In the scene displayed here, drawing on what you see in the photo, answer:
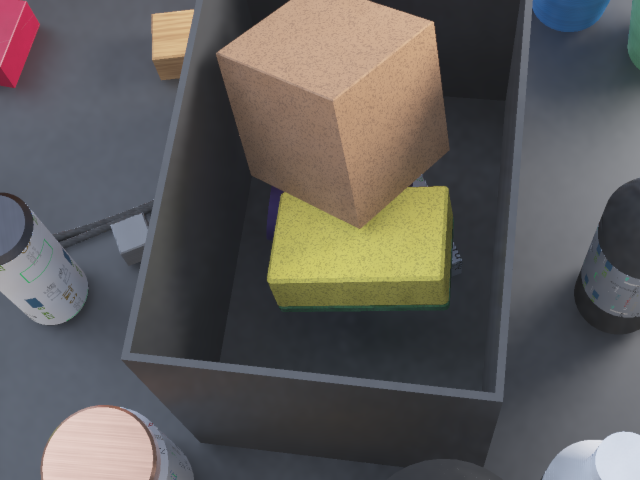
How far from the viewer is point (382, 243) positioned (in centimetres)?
65.0

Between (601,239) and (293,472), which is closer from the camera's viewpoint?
(601,239)

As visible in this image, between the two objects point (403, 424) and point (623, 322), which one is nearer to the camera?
point (403, 424)

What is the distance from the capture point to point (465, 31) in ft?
2.50

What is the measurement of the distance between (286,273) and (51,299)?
8.14 inches

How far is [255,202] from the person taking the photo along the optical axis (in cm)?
83.1

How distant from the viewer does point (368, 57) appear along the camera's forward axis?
0.61m

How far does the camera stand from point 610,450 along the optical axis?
51.3 centimetres

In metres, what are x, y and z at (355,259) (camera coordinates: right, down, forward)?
(0.022, 0.012, 0.647)

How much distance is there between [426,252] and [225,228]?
182 mm

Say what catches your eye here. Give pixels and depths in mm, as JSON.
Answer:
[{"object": "block", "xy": [131, 237], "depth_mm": 803}, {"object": "sponge", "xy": [364, 257], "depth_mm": 646}]

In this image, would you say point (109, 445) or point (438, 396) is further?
point (109, 445)

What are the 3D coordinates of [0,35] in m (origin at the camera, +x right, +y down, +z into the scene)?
(-0.261, -0.167, 0.873)

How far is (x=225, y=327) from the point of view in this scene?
0.80m

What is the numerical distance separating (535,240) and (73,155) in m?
0.37

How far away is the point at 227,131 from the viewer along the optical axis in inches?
29.20

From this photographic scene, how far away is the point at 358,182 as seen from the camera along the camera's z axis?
63.1cm

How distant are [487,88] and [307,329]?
235 mm
